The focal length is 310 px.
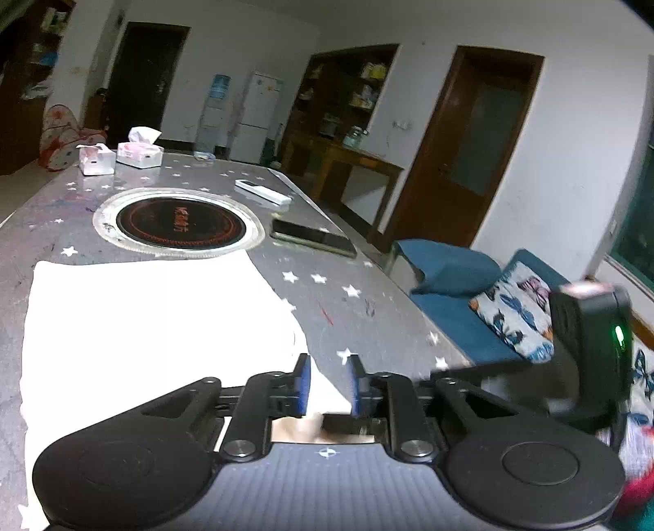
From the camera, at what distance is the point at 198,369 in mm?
226

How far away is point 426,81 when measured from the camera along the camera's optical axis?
2.143 metres

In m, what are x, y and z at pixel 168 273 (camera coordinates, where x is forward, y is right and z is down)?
(0.319, -0.187, -0.017)

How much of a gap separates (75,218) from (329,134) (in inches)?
157.56

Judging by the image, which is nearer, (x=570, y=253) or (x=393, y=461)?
(x=393, y=461)

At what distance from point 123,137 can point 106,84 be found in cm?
95.0

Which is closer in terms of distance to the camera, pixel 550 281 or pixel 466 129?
pixel 550 281

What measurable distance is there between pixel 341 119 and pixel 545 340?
3.330 m

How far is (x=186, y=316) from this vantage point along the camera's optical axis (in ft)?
0.898

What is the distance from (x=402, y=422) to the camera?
0.239ft

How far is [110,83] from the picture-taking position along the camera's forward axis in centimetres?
278.6

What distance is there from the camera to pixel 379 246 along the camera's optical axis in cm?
270.8

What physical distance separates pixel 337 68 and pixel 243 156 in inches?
76.54

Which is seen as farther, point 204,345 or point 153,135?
point 153,135

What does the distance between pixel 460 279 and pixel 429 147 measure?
56.04 inches

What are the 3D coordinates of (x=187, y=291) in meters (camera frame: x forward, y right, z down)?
(0.306, -0.153, 0.005)

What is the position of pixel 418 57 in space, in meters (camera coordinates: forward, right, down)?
(2.171, 0.854, -2.183)

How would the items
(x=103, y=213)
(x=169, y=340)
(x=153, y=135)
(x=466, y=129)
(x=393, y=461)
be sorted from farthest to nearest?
1. (x=466, y=129)
2. (x=153, y=135)
3. (x=103, y=213)
4. (x=169, y=340)
5. (x=393, y=461)

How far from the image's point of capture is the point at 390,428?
0.236 feet

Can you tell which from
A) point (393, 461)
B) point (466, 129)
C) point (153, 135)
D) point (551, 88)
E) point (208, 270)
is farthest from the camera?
point (466, 129)

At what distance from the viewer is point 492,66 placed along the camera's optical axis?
164.7 centimetres

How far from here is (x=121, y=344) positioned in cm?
21.1

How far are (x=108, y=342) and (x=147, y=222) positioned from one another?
291 millimetres
